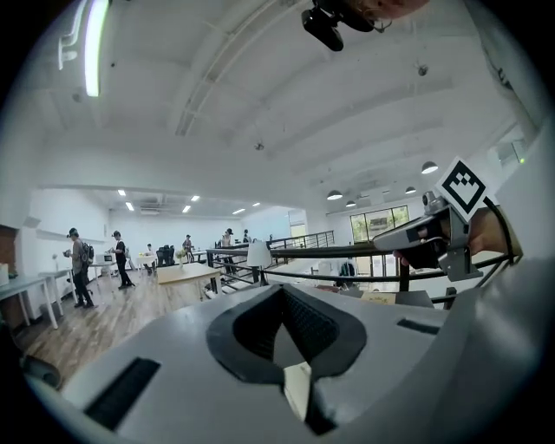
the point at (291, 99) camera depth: 2.07 m
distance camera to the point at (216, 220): 6.18 m
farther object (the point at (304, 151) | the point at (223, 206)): The point at (223, 206)
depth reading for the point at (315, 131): 2.99 m
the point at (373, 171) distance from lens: 4.83 m
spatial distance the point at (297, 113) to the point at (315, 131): 0.78 m
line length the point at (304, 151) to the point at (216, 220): 5.09 m
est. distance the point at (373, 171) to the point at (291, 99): 4.77 m
